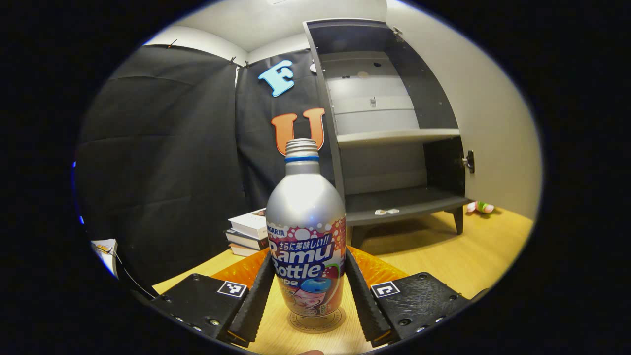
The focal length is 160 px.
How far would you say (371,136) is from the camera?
30.0 centimetres

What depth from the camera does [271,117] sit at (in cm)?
84.5

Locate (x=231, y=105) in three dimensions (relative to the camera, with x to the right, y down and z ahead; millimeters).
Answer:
(-525, -535, 811)

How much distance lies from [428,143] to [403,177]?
7.01 inches

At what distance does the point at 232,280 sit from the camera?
7.5cm

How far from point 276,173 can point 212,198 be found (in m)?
0.390

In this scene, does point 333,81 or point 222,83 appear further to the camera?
point 222,83

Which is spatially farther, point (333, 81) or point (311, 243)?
point (333, 81)

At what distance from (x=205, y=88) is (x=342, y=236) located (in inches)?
43.54

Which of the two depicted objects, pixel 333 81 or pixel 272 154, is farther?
pixel 272 154

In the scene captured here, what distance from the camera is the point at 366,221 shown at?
12.19 inches

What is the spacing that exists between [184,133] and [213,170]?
0.291 metres

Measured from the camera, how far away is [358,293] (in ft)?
0.236

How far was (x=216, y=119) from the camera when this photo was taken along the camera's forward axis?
730 millimetres

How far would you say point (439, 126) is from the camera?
0.356 m

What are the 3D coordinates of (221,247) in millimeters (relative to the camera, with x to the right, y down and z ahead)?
(-516, 433, 690)

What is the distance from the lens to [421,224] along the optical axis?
0.426m
